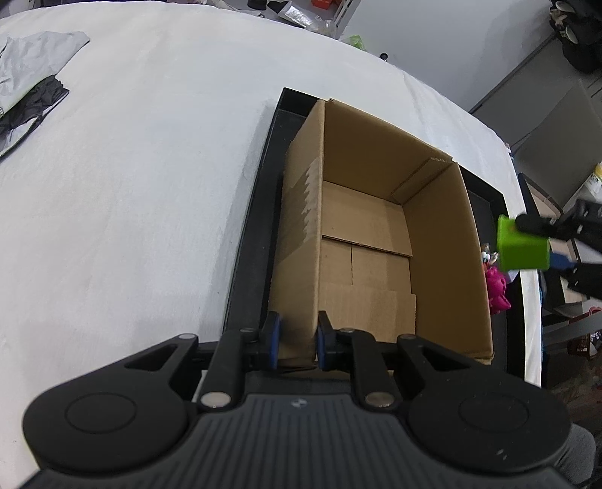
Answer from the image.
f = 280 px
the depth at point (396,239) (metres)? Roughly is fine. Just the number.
0.28
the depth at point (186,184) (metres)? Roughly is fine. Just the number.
0.25
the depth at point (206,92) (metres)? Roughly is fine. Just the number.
0.30
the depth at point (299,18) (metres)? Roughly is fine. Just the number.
1.13
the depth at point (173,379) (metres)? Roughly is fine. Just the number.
0.07
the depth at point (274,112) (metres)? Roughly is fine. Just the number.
0.30
